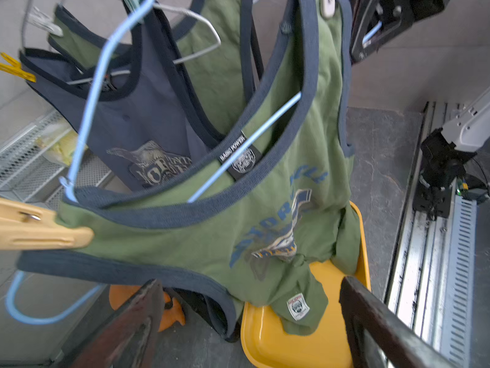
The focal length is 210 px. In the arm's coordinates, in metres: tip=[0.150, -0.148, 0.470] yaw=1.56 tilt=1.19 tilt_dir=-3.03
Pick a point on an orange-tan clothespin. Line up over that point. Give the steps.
Orange-tan clothespin: pixel (10, 225)
Going straight down, the gripper lands at: (313, 346)
Offset right in the image ≈ -0.125 m
Offset up in the image ≈ 0.031 m
Image right, in the arm's axes = (cos(yaw), sin(yaw)) = (cos(1.56), sin(1.56)) = (0.011, 1.000)
Image up, in the arm's axes = (-sin(yaw), cos(yaw)) = (-1.000, 0.011)
Move = offset right × image right + offset up × image up = -0.125 × (0.011, 1.000) + 0.031 × (-1.000, 0.011) = (-0.032, -0.125) m
Goal = tip + move = (0.150, -0.148) + (-0.032, -0.125) = (0.118, -0.273) m
Distance to move = √((-0.032)² + (-0.125)²) = 0.129 m
Already lined up (within 0.02 m)? 0.129 ≥ 0.02, so no
